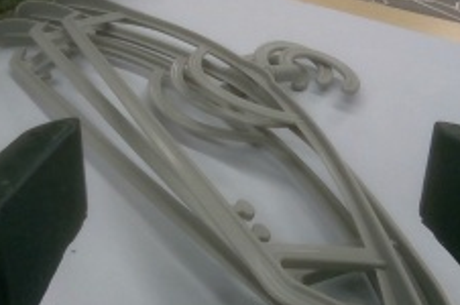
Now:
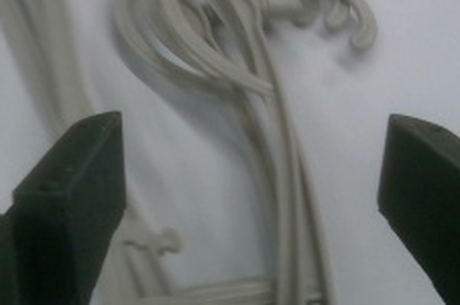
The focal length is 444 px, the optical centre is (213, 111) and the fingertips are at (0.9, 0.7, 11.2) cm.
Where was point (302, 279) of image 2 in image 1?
[381, 231]
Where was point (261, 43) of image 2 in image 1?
[280, 92]
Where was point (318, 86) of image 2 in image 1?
[328, 125]
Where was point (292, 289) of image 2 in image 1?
[374, 238]
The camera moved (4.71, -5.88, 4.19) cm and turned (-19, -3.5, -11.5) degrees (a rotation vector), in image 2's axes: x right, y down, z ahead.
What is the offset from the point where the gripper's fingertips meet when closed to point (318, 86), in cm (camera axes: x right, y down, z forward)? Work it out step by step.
In image 1: (328, 125)
Lens distortion: small
Without the rotation = (328, 125) rotated by (19, 3.5, 11.5) degrees = (372, 1)
Shift in y = 1 - 86 = -85 px
Pixels from centre = 1 - 111 = -110 px
Depth = (focal length * move down - pixels from centre * move ahead) / shift = (444 * (-5.88) - (-110) * 4.19) / (-85) = (-2610.72 - (-460.9)) / (-85) = -2149.82 / (-85) = 25.3 cm
Right of the camera = (x - centre x) * depth / focal length = (318 - 213) * 25.3 / 444 = 6.0 cm
Down from the camera = (y - centre y) * depth / focal length = (86 - 111) * 25.3 / 444 = -1.4 cm
From the fingertips = (right, down, depth) - fingertips = (6.0, -1.4, 25.3) - (0.9, 0.7, 11.2) = (5.1, -2.1, 14.1) cm
Is that point where the fingertips would close? no
